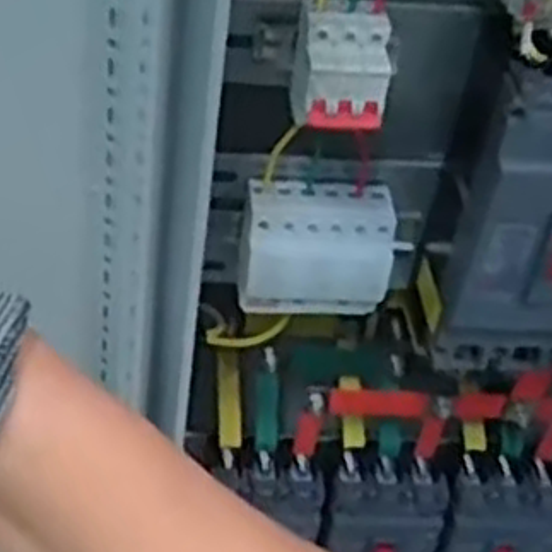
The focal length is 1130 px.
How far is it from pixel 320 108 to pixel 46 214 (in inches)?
10.14

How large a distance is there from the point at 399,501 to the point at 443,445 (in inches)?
2.59

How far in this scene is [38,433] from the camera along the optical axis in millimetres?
273

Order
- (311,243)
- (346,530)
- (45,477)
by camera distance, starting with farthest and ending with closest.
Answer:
(346,530), (311,243), (45,477)

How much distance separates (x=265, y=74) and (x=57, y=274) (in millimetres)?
304

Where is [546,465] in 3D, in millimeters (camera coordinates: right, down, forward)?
(254, 180, 1087)

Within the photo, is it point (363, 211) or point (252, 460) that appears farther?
point (252, 460)

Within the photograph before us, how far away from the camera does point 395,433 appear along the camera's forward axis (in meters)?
1.05

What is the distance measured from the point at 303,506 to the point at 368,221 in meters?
0.30

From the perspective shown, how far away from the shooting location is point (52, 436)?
27.6 cm

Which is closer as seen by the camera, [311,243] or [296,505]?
[311,243]

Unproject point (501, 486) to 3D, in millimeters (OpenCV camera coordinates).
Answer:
(209, 196, 1065)

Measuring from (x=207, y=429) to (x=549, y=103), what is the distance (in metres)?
0.44

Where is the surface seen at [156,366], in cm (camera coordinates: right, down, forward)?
(-7.4, 5.6, 69.2)

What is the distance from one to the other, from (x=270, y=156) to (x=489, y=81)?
0.17 m

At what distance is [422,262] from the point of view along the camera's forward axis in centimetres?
91.7

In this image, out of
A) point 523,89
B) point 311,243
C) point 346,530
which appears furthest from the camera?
point 346,530

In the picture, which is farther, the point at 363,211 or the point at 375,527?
the point at 375,527

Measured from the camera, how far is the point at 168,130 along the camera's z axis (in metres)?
0.60

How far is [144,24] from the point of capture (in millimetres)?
504

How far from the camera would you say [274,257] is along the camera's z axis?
2.761ft

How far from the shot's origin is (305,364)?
1092mm

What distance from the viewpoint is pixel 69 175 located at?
1.798 feet
